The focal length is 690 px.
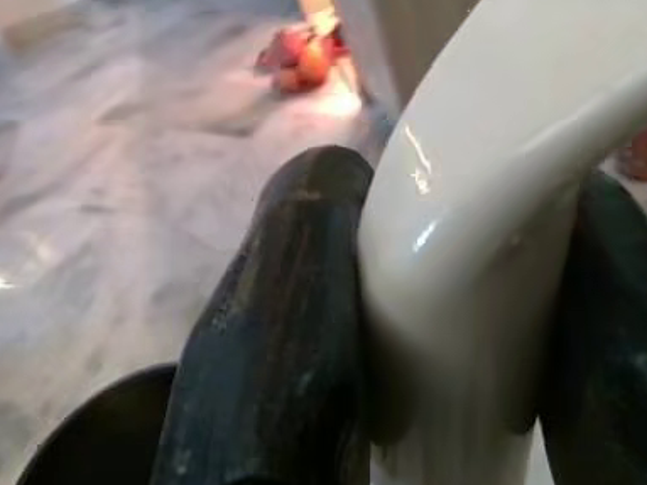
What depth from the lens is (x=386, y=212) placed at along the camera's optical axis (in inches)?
2.47

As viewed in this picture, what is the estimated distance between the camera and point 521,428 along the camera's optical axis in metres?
0.08

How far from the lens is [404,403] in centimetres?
7.1

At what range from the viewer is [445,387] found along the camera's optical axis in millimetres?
67

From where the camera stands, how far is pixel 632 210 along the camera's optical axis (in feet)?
0.23

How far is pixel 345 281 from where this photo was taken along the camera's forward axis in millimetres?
65

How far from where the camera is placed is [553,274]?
0.202ft

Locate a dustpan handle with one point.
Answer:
(549, 81)

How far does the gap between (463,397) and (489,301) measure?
0.044ft

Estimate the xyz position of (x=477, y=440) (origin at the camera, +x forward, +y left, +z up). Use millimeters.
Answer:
(75, -17, -21)

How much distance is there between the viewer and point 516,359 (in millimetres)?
66

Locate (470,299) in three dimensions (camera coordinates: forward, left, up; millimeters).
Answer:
(59, -13, -5)
